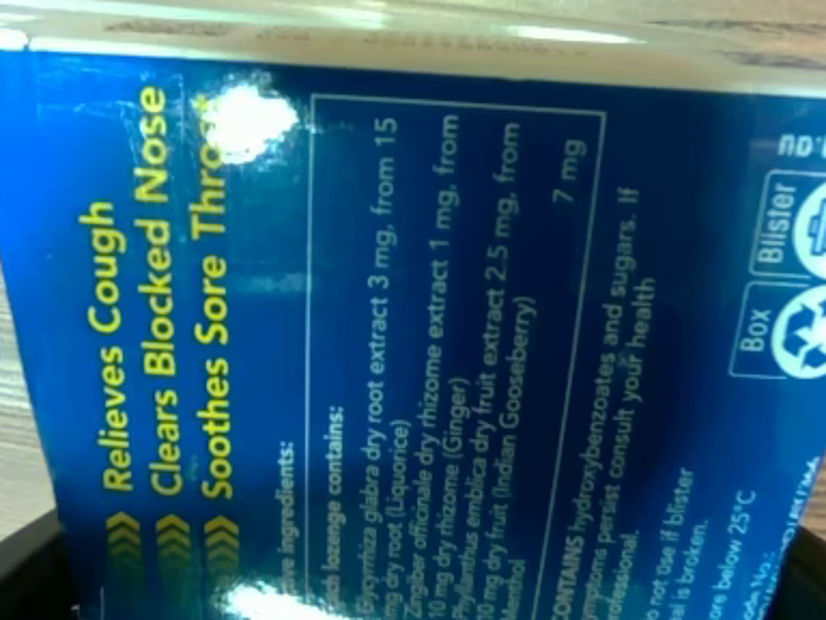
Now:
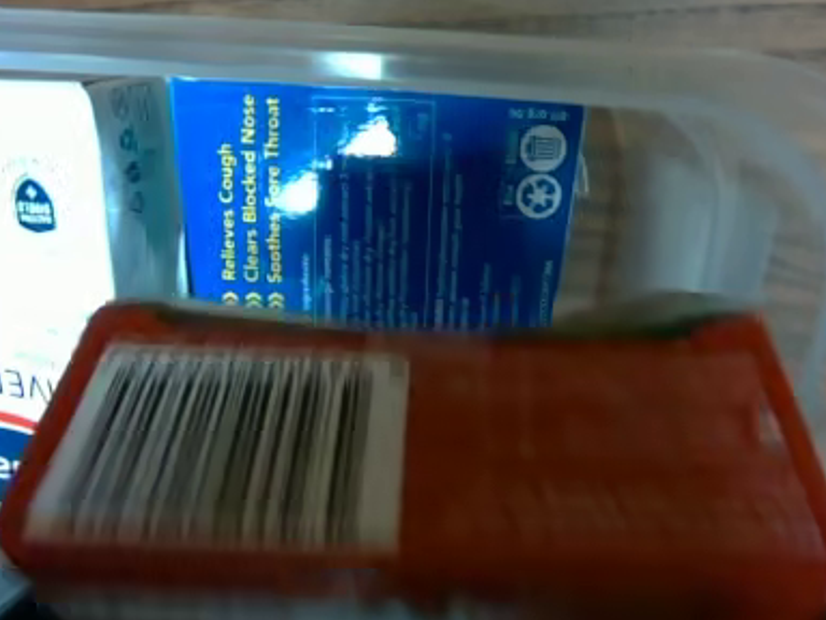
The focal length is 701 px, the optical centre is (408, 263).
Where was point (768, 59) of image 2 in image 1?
hidden
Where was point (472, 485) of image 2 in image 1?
moved
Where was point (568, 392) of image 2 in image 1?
moved
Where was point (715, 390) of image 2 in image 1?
moved
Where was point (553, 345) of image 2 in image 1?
moved
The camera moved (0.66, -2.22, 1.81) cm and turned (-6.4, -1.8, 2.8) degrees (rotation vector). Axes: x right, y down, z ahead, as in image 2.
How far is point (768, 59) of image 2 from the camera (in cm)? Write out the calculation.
In image 1: hidden, so can't triangulate
Depth by eye ≈ 15.8 cm
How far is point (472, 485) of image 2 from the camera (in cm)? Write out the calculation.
In image 1: it moved, so can't triangulate
Depth by eye ≈ 6.2 cm
